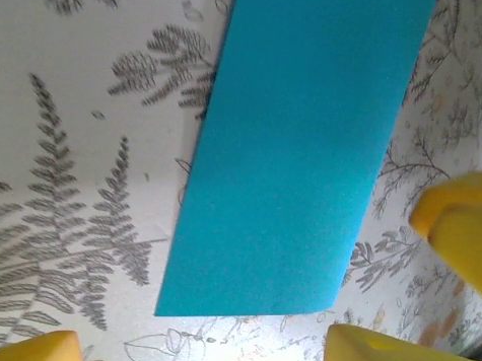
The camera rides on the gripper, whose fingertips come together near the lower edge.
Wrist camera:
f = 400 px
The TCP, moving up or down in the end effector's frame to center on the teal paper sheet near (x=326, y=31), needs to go 65 mm up.
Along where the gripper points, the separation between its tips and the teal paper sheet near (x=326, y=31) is 85 mm.
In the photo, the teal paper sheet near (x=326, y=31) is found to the right of the gripper.
